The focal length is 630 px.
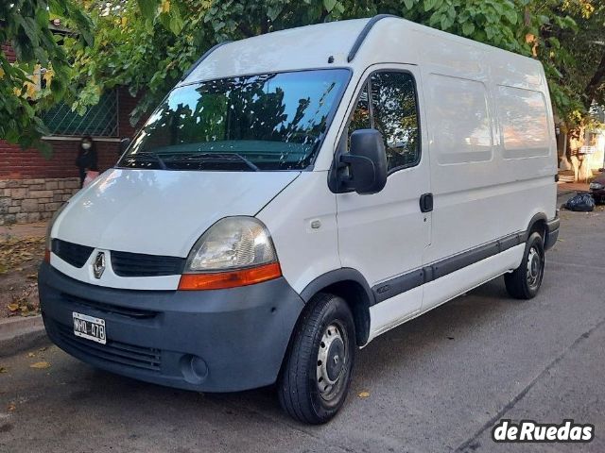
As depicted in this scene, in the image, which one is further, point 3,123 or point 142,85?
point 142,85

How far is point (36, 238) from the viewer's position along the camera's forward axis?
9117 millimetres

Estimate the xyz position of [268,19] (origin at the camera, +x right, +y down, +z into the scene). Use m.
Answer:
(-0.40, -2.49, 7.61)

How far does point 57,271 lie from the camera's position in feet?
12.8

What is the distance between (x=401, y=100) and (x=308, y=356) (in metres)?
1.95

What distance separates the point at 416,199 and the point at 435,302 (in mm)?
877

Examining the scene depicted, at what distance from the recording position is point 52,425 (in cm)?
377

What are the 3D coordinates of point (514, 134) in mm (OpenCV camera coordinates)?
(2027, -880, 6062)

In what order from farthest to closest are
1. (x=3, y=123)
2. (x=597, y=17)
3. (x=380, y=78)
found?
(x=597, y=17), (x=3, y=123), (x=380, y=78)

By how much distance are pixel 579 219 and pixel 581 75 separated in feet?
24.3

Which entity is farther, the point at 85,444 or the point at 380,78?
the point at 380,78

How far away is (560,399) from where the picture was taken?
4.16m

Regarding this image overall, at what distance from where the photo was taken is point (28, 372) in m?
4.67

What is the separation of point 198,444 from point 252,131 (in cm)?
194

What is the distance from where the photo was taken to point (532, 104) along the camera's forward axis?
261 inches

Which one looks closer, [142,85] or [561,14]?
[142,85]

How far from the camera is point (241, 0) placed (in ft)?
24.2

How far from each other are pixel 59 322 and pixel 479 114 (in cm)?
369

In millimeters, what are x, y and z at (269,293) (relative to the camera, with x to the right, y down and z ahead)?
(-171, 354, 3328)

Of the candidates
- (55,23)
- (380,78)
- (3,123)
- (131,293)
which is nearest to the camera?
(131,293)

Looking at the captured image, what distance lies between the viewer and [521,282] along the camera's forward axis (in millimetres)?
6539

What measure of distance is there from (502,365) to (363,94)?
2307 millimetres

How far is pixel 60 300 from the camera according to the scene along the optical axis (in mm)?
3799
